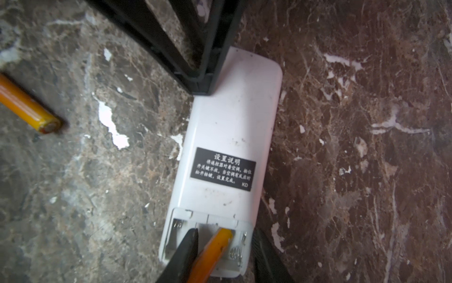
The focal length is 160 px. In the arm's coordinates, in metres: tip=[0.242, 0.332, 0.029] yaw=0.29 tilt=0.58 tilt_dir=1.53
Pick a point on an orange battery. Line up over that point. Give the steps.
Orange battery: pixel (215, 250)
Where the gripper would land: (222, 237)
Gap right in the picture ≈ -0.006 m
Gap up in the picture ≈ -0.001 m
Picture right, in the arm's axes = (cos(yaw), sin(yaw)) = (cos(0.29), sin(0.29)) = (0.958, 0.286)
Picture up, in the arm's axes = (-sin(yaw), cos(yaw)) = (-0.286, 0.958)
Move = gap right * picture right + gap up * picture up = -0.006 * (0.958, 0.286) + (-0.001) * (-0.286, 0.958) = (-0.005, -0.003) m
Goal = tip + move = (0.242, 0.332) + (-0.005, -0.003) = (0.237, 0.329) m
Distance to move = sqrt((-0.005)^2 + (-0.003)^2) = 0.006 m
Lined up already (within 0.02 m)? 0.006 < 0.02, so yes
